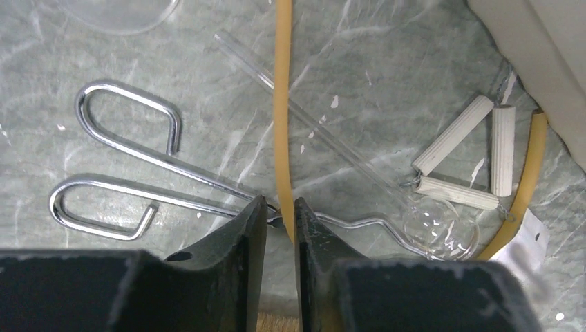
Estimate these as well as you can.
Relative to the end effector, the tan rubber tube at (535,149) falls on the right.
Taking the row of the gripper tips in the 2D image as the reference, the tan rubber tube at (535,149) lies above it.
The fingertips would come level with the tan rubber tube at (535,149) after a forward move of 0.05 m.
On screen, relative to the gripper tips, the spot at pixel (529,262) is lower.
